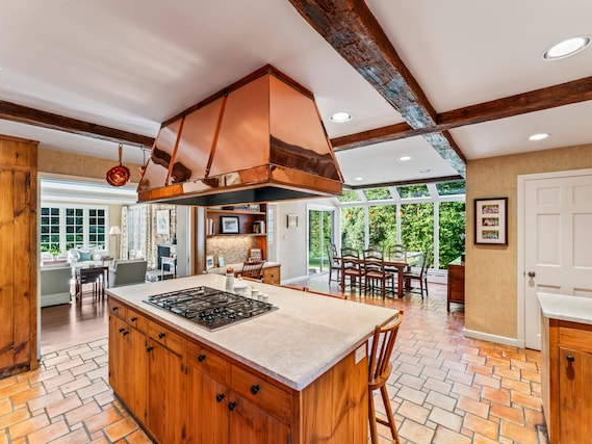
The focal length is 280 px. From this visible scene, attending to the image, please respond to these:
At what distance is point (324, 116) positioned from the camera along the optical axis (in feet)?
7.87

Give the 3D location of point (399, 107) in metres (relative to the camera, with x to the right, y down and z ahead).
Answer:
(0.72, -0.80, 1.96)

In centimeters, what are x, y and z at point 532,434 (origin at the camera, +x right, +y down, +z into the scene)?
(170, 152, 203)

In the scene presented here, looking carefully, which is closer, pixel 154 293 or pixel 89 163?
pixel 154 293

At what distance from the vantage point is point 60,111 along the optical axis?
2262mm

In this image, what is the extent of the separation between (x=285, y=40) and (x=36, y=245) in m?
3.40

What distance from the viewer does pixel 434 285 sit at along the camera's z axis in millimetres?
7087

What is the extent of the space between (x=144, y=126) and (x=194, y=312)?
1.82m

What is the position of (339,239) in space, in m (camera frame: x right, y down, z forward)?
(1.37, 0.56, 8.83)

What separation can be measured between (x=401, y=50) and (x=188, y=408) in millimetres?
2292

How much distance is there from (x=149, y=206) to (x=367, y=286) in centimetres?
584

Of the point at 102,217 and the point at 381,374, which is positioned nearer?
the point at 381,374

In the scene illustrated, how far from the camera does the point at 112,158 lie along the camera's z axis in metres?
3.67

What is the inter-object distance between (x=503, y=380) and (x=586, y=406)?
40.9 inches

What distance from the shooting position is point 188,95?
2.00m

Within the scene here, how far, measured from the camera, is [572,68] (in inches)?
65.1

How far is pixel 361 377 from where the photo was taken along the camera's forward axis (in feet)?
5.23

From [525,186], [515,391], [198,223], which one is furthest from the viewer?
[198,223]

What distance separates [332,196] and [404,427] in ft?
5.94

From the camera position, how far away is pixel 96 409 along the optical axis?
232 centimetres

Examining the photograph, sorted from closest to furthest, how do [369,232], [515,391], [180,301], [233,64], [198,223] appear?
[233,64]
[180,301]
[515,391]
[198,223]
[369,232]

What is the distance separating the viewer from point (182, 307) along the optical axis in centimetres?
197

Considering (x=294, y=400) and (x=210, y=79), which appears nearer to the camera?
(x=294, y=400)
